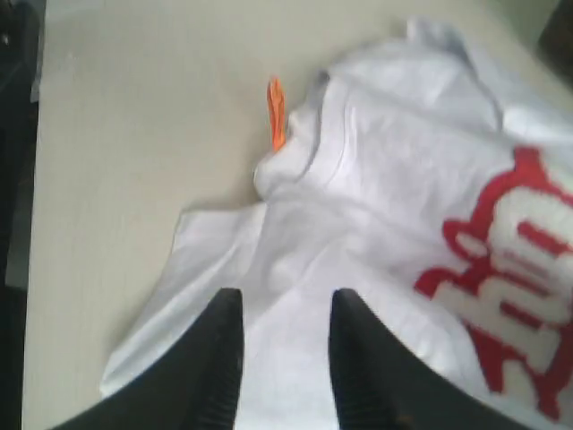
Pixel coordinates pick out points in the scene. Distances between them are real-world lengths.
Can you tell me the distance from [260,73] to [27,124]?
20.4 centimetres

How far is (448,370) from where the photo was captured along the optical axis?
0.754 ft

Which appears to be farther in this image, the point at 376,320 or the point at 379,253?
the point at 379,253

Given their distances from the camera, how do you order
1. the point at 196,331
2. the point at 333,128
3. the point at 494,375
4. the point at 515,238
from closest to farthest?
the point at 196,331 → the point at 494,375 → the point at 515,238 → the point at 333,128

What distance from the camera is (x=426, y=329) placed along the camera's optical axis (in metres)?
0.243

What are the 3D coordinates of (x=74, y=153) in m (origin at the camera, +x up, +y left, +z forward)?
(0.035, 0.166, 0.350)

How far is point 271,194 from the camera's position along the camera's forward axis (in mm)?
304

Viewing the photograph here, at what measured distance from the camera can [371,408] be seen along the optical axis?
0.245 ft

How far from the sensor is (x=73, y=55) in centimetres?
42.7

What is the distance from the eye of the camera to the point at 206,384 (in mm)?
73

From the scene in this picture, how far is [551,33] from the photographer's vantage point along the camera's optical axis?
1.246 ft

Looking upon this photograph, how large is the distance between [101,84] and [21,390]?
10.13 inches

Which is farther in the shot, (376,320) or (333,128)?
(333,128)

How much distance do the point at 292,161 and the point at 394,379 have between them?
248 mm

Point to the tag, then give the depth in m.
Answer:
(277, 113), 0.318 m

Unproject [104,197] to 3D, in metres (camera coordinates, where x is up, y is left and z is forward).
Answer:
(0.000, 0.131, 0.322)

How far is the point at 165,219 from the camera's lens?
0.307 m

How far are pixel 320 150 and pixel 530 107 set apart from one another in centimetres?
16.6
